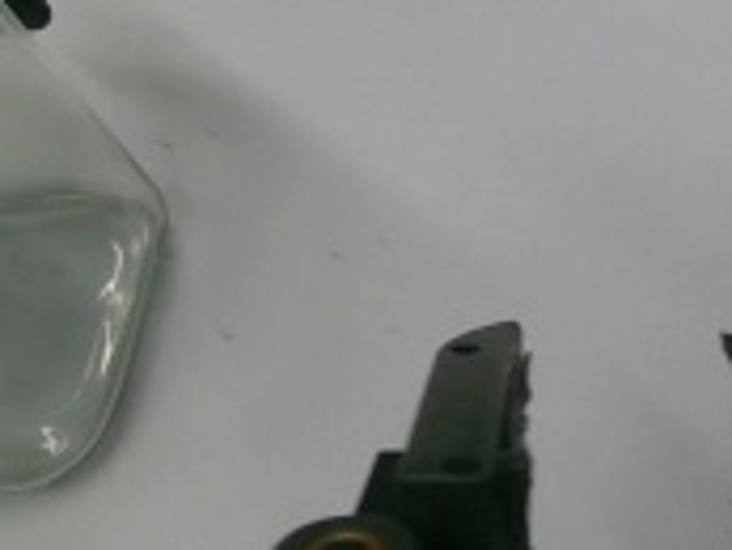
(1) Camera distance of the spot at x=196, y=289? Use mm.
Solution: 203 mm.
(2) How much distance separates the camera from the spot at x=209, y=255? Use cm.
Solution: 20.7 cm.
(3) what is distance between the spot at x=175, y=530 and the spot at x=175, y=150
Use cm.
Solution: 8.9 cm.
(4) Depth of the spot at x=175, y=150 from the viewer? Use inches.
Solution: 8.8 in.
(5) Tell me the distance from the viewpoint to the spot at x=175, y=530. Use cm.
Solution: 17.7 cm.
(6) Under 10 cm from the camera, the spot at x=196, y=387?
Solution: No.
